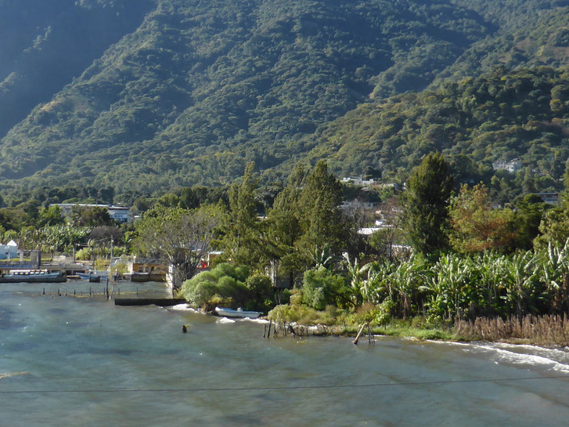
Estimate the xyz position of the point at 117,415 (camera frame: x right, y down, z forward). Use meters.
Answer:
(-5.35, 6.43, 25.46)

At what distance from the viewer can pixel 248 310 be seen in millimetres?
50880

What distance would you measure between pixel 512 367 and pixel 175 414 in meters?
13.2

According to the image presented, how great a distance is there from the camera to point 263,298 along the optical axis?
52.2m

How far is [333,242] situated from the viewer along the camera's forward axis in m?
49.5

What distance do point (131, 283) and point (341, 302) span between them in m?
37.2

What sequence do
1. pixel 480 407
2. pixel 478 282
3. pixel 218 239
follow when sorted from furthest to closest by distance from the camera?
pixel 218 239
pixel 478 282
pixel 480 407

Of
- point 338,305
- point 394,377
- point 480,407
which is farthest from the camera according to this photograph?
point 338,305

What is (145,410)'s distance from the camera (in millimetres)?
25991

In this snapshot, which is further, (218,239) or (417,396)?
(218,239)

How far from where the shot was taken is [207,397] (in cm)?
2769

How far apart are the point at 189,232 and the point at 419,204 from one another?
23283 millimetres

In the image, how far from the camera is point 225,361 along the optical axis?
3462cm

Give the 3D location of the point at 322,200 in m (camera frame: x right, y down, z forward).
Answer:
(2.41, -0.86, 49.95)

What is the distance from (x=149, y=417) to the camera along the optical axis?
25082mm

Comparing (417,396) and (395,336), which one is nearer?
(417,396)

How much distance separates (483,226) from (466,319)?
936cm

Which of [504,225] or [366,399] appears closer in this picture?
[366,399]

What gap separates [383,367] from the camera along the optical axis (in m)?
31.9

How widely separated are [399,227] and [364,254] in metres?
5.03

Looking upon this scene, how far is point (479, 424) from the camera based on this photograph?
75.6 feet

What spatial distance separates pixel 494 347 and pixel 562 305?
4.33m

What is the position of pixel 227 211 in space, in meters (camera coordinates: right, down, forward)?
(-5.41, -0.17, 73.89)
